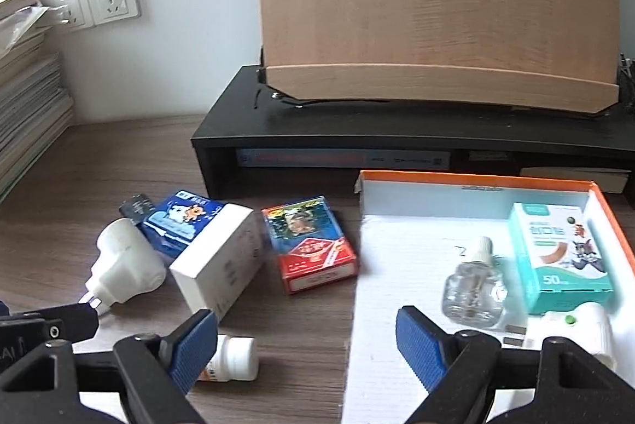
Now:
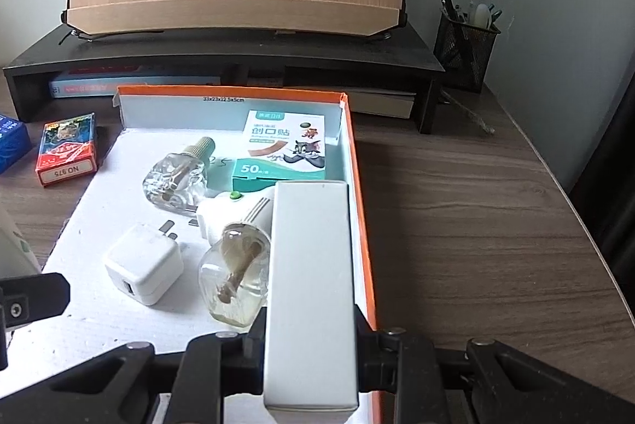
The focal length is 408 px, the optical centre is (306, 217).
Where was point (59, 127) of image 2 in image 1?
[285, 215]
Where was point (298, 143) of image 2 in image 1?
[576, 244]
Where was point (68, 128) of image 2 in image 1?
[299, 217]
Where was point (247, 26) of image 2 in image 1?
[485, 101]
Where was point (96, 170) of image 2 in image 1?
[357, 273]
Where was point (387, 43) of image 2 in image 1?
[605, 119]
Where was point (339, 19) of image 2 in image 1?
[569, 97]
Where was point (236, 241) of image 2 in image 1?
hidden
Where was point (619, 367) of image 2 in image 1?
out of view
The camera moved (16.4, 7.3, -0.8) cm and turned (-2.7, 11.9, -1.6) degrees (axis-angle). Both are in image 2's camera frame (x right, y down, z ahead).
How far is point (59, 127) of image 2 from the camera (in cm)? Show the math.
Match in image 1: (285, 215)
Lens distortion: too large to triangulate
Depth ≈ 36.2 cm
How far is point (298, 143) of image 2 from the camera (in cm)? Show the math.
Match in image 1: (576, 244)
Lens distortion: too large to triangulate
Depth ≈ 32.9 cm
